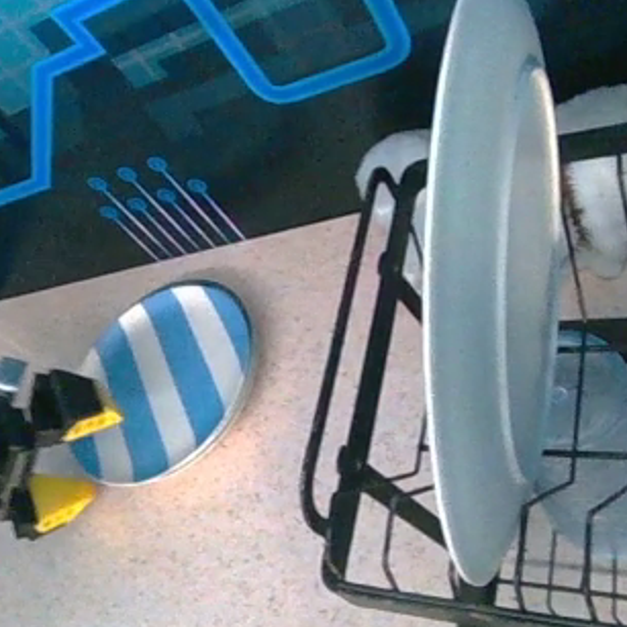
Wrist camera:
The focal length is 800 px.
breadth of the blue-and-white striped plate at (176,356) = 21 cm.
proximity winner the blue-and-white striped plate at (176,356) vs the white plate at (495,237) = The white plate.
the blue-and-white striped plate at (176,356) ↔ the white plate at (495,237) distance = 55 cm.
